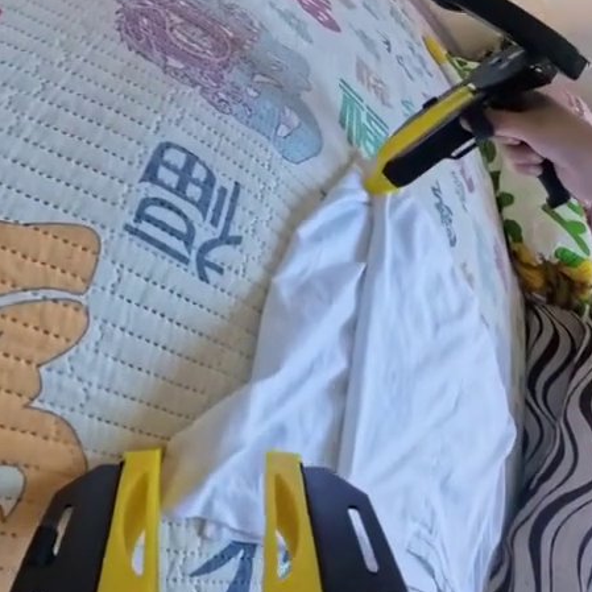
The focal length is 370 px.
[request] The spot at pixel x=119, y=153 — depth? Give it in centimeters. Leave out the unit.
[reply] 16.1
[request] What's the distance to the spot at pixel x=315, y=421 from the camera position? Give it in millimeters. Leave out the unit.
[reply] 202
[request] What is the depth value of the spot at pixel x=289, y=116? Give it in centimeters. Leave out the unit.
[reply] 26.7
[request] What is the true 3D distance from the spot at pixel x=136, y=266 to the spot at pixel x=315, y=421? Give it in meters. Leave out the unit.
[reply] 0.126
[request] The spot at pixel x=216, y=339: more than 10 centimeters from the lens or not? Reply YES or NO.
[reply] YES.
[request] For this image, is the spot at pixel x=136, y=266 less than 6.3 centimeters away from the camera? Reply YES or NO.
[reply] NO.
